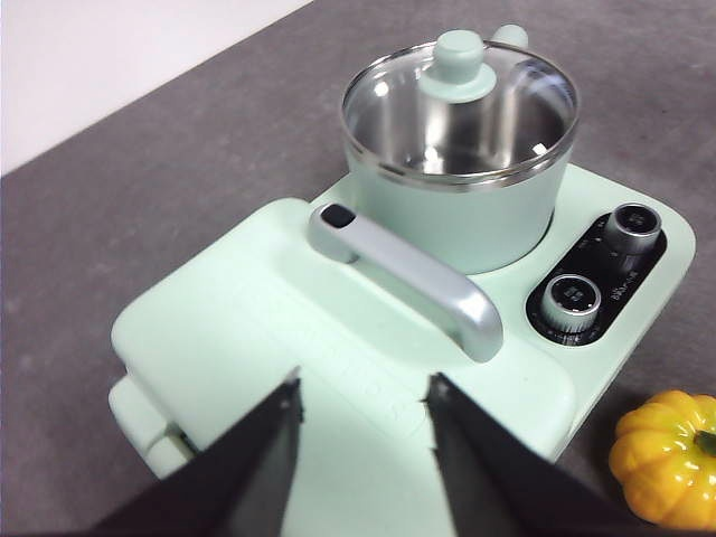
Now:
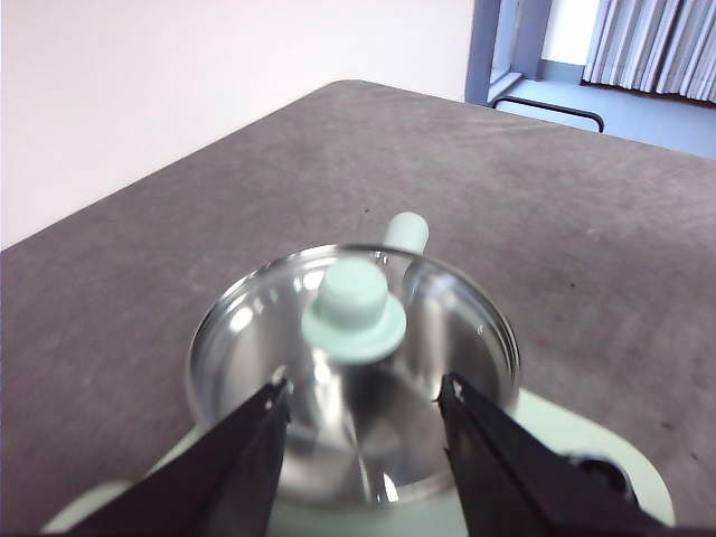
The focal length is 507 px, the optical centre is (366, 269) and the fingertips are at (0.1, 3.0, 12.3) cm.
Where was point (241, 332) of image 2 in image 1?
[381, 98]
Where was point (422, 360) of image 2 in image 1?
[499, 143]
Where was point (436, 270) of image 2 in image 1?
[527, 60]
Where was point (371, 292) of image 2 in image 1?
[472, 50]
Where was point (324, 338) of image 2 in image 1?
[435, 88]
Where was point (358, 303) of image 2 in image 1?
[462, 55]
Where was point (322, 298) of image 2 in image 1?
[436, 55]
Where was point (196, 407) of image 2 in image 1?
[349, 153]
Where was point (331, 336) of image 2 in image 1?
[440, 86]
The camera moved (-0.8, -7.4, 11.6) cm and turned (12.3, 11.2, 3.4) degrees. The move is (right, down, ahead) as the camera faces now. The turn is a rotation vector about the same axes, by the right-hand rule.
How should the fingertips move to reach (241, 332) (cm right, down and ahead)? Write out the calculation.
In image 1: (381, 98)
Lens distortion: small
Corrected for the turn = (381, 98) rotated by (-12.3, -11.2, -3.4) degrees = (276, 214)
Parallax in y = 214 - 332 = -118 px
Pixels from centre = 214 - 269 = -55 px
Depth = (focal length * move down - pixels from centre * move ahead) / parallax = (507 * (-7.4) - (-55) * 11.6) / (-118) = (-3751.8 - (-638)) / (-118) = -3113.8 / (-118) = 26.4 cm
Right of the camera = (x - centre x) * depth / focal length = (241 - 366) * 26.4 / 507 = -6.5 cm
Down from the camera = (y - centre y) * depth / focal length = (332 - 269) * 26.4 / 507 = 3.3 cm
Offset = (right, down, depth) - fingertips = (-6.5, 3.3, 26.4) - (0.1, 3.0, 12.3) = (-6.6, 0.3, 14.1) cm
Between the fingers? no
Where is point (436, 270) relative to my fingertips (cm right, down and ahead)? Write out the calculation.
In image 1: (527, 60)
Lens distortion: small
Corrected for the turn = (527, 60) rotated by (-12.3, -11.2, -3.4) degrees = (408, 179)
Parallax in y = 179 - 270 = -91 px
Pixels from centre = 179 - 269 = -90 px
Depth = (focal length * move down - pixels from centre * move ahead) / parallax = (507 * (-7.4) - (-90) * 11.6) / (-91) = (-3751.8 - (-1044)) / (-91) = -2707.8 / (-91) = 29.8 cm
Right of the camera = (x - centre x) * depth / focal length = (436 - 366) * 29.8 / 507 = 4.1 cm
Down from the camera = (y - centre y) * depth / focal length = (270 - 269) * 29.8 / 507 = 0.1 cm
Offset = (right, down, depth) - fingertips = (4.1, 0.1, 29.8) - (0.1, 3.0, 12.3) = (4.0, -2.9, 17.5) cm
Between the fingers? no
